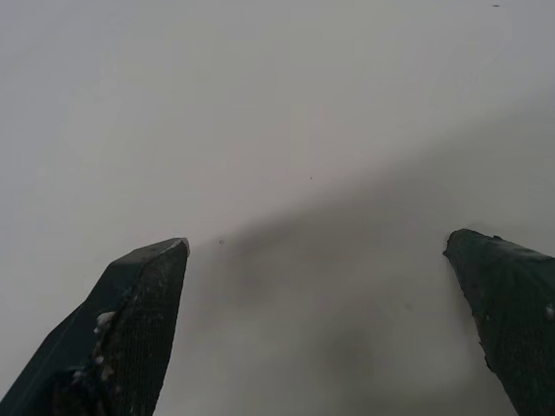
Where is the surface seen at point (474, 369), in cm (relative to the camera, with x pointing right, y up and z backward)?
(4.7, -3.9, -9.1)

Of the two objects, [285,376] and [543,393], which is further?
[285,376]

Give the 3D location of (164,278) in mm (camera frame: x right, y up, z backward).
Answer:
(-24, -15, -83)

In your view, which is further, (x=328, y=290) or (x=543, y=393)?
(x=328, y=290)

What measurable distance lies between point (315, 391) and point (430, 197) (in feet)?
0.200

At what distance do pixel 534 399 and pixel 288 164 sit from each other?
0.088 m

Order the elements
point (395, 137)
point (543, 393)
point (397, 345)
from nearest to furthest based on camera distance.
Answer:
point (543, 393)
point (397, 345)
point (395, 137)

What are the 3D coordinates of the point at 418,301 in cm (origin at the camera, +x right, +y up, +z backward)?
(3.7, -2.4, -10.1)

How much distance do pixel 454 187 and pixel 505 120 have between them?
2.5 cm

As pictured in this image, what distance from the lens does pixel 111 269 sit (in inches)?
2.92

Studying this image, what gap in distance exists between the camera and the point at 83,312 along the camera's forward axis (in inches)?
2.54

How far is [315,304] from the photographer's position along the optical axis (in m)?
0.108

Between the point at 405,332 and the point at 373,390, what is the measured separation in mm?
17

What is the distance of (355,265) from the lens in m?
0.109

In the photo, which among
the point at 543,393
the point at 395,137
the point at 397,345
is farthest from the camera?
the point at 395,137

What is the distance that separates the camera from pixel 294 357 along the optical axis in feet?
0.339

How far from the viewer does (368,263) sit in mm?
108

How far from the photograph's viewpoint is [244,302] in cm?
11.4

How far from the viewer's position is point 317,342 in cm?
10.4

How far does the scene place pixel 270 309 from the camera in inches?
4.36

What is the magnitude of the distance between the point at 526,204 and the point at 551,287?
0.043m

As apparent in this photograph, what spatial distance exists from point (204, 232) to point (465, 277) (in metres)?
0.077
